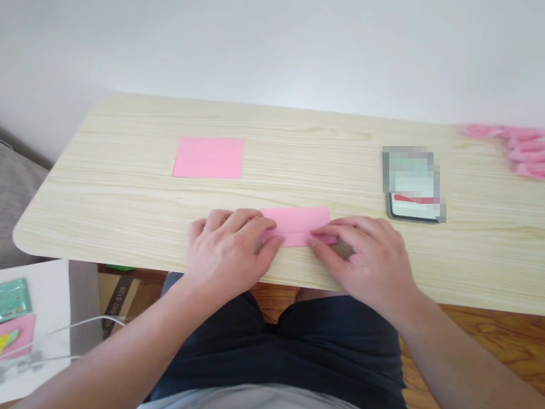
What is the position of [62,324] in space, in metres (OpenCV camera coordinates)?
(-0.469, 0.358, 0.407)

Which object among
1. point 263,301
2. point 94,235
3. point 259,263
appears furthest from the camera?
point 263,301

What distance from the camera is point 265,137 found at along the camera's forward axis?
0.40m

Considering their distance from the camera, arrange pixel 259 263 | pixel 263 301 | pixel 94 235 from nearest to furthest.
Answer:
1. pixel 259 263
2. pixel 94 235
3. pixel 263 301

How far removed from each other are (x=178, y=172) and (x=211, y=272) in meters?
0.21

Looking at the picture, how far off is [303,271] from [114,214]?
10.88 inches

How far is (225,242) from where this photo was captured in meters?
0.23

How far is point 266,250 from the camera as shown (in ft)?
0.87

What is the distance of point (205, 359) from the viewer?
0.28 metres

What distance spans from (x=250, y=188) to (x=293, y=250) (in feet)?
0.44

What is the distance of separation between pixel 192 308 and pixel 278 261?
0.12 meters

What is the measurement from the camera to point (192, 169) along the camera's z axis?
0.34m

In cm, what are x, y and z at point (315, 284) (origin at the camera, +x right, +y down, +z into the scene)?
(5.3, 13.2, 27.5)

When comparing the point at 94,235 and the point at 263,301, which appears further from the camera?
the point at 263,301

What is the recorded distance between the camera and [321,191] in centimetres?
35.3

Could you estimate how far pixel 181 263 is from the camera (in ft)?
0.87

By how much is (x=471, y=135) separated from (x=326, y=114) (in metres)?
0.24

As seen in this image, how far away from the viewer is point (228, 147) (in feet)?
1.24

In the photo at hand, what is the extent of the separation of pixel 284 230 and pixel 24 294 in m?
0.63

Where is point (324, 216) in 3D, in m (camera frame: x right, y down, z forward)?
(0.072, 0.024, 0.330)

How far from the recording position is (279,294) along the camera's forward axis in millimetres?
910
